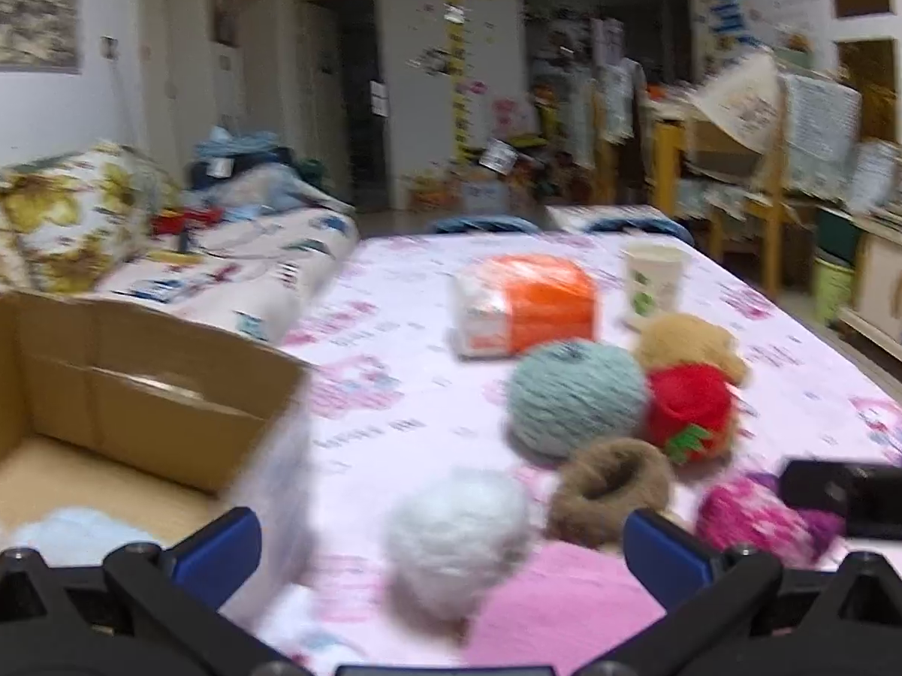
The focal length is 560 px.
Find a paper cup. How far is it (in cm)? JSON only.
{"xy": [655, 267], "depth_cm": 49.4}
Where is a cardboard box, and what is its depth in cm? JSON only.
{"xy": [37, 405], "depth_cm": 28.3}
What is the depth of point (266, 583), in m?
0.206
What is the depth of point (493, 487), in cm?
23.5
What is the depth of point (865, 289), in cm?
137.5
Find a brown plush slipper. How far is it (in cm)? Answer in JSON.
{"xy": [613, 477], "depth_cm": 26.3}
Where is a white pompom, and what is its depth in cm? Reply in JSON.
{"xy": [458, 538], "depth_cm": 22.0}
